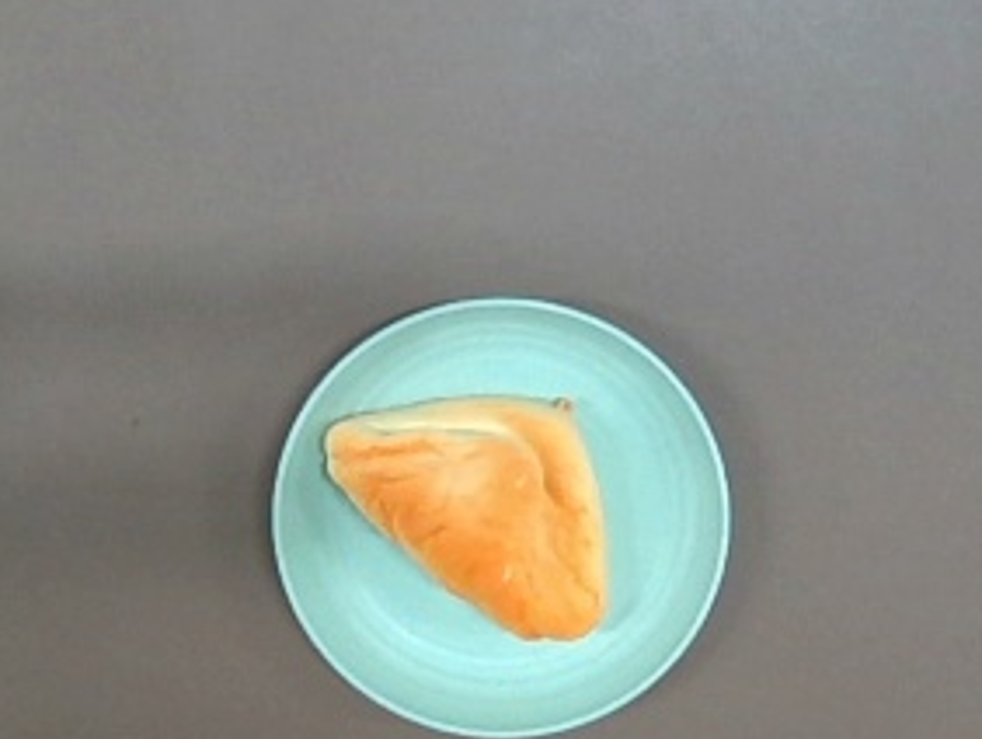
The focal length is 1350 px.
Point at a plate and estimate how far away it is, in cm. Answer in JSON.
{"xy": [412, 646], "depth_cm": 60.6}
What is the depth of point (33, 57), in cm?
57.9
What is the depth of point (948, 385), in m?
0.602
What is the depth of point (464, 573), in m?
0.576
